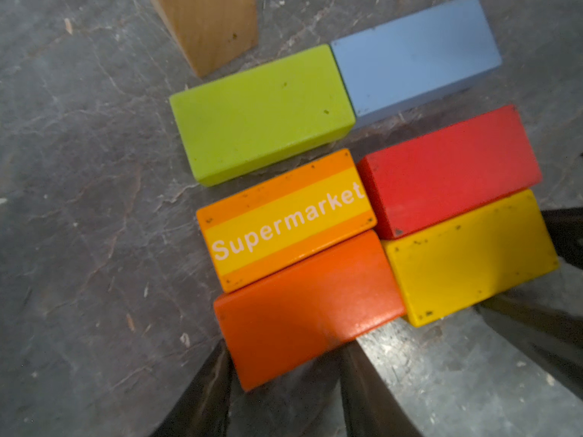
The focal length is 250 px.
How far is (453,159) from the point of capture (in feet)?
0.306

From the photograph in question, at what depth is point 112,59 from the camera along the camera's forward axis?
0.326 ft

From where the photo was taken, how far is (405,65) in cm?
9.4

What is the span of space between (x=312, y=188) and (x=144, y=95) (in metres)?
0.077

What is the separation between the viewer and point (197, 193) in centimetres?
10.0

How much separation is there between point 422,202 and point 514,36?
0.092m

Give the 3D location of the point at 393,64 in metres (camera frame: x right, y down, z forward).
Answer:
(0.037, -0.053, 0.093)

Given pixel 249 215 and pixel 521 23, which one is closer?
pixel 249 215

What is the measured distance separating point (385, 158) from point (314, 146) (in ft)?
0.086

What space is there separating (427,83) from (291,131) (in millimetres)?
53

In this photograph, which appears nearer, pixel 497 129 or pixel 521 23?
pixel 497 129

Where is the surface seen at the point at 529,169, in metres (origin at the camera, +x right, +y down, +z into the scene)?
(0.087, -0.017, 0.096)

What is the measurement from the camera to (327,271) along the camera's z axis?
0.285ft

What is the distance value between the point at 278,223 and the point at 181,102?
0.170ft

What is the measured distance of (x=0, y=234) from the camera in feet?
0.304

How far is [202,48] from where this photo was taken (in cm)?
8.8

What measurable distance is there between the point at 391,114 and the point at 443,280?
6.3cm

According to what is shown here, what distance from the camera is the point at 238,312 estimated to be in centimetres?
8.4

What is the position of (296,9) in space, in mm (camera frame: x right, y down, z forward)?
(2, -84, 107)

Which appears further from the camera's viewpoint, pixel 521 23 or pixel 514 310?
pixel 521 23

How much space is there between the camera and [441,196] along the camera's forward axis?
0.303 ft
